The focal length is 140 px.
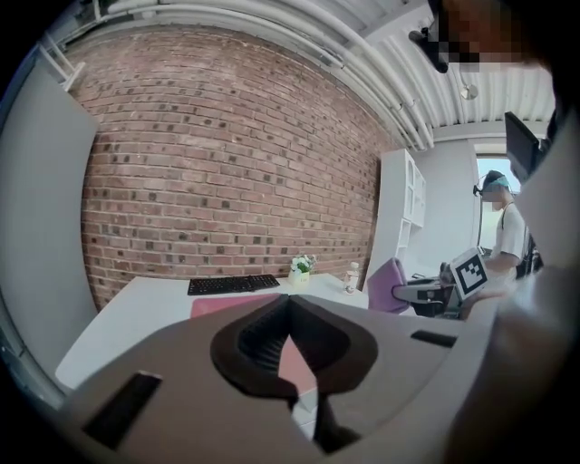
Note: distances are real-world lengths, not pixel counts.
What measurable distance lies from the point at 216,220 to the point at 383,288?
28.26 inches

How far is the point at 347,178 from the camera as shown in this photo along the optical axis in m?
1.04

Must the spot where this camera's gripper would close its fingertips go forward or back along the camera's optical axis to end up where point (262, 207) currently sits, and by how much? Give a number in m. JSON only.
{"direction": "forward", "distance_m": 0.637}

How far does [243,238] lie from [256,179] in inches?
12.95

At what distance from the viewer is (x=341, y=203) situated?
3.404ft

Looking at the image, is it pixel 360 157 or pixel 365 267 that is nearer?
pixel 360 157

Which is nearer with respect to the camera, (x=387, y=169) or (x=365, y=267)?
(x=387, y=169)

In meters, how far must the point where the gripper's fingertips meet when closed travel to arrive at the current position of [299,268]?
0.63

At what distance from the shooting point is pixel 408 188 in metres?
1.03

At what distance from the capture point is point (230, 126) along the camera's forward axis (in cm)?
59.2

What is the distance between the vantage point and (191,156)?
535 millimetres

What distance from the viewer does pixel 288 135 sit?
753 millimetres

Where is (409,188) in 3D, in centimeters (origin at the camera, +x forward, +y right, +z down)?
(104.9, 117.2, -40.1)

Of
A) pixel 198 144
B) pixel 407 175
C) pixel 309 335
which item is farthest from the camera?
pixel 407 175

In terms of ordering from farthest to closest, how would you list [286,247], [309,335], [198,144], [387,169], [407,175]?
[387,169]
[407,175]
[286,247]
[198,144]
[309,335]

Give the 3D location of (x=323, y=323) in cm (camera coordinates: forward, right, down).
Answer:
(6.9, 2.0, 5.4)

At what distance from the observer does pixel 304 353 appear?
0.267ft

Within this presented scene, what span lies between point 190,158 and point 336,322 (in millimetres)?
792

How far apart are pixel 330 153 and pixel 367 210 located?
675 mm

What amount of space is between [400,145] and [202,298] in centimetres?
288.1

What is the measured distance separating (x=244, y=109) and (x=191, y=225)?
0.69m

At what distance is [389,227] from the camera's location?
3.660ft

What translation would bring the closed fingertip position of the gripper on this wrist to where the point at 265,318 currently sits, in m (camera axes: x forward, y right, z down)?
(-0.033, -0.022, 0.002)

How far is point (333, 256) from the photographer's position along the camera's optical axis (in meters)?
1.07

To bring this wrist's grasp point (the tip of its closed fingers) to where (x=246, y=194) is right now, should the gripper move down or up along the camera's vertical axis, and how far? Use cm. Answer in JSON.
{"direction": "up", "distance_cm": 24.2}

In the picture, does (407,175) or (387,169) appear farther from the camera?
(387,169)

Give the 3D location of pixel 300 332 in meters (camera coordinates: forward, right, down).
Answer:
(0.087, 0.009, 0.076)
